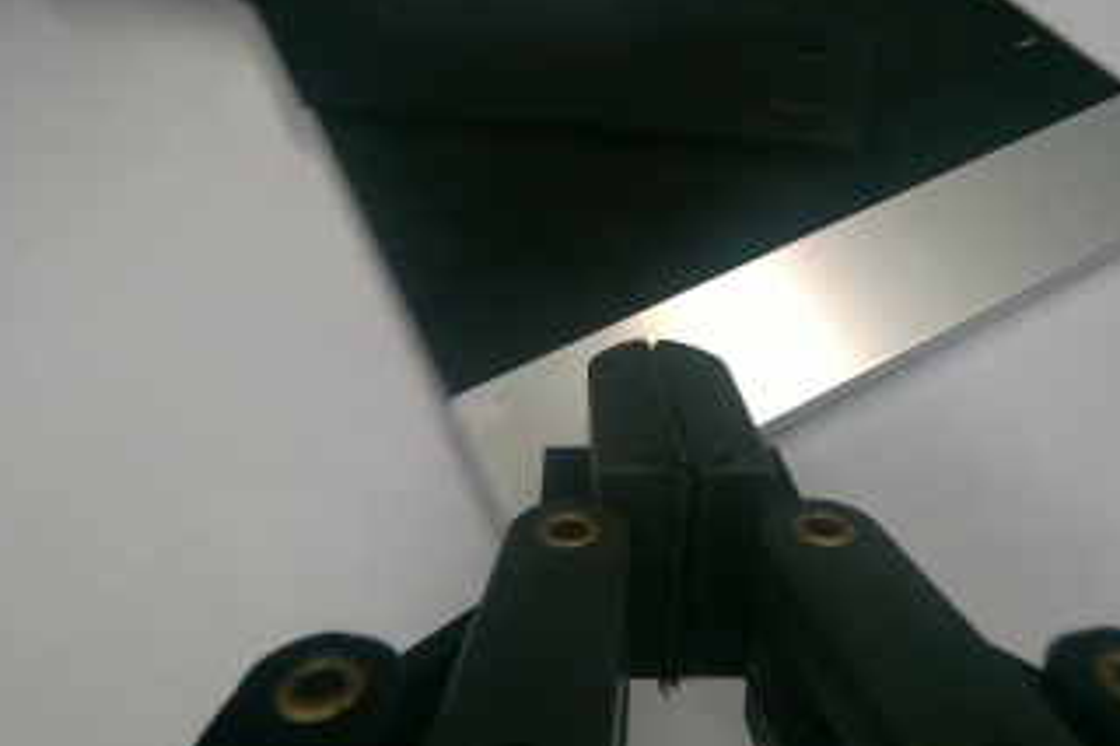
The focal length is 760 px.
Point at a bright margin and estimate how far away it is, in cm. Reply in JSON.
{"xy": [911, 246], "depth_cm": 13.6}
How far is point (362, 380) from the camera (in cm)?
11.8
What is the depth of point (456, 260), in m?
0.131
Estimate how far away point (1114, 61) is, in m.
0.176
